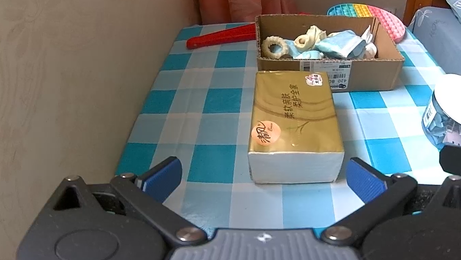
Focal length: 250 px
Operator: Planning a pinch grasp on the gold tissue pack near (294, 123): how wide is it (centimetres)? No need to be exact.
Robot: about 9 cm
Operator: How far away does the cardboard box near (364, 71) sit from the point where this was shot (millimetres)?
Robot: about 350 mm
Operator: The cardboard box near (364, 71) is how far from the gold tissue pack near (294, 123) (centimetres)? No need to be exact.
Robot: about 16 cm
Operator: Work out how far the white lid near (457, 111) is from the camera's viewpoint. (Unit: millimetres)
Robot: about 244 mm
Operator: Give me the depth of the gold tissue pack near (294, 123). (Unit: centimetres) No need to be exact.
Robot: about 26 cm
